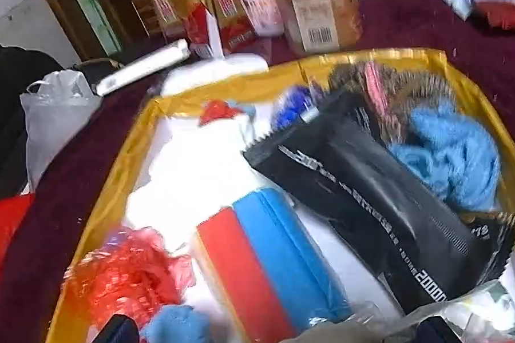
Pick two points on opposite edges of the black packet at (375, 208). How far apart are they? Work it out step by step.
True size ≈ 4.2 cm
Edges: (346, 242), (409, 171)
Size in the image = sqrt((409 - 346)^2 + (242 - 171)^2) = 95 px
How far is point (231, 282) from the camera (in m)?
0.159
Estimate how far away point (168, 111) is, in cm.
25.9
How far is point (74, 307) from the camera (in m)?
0.161
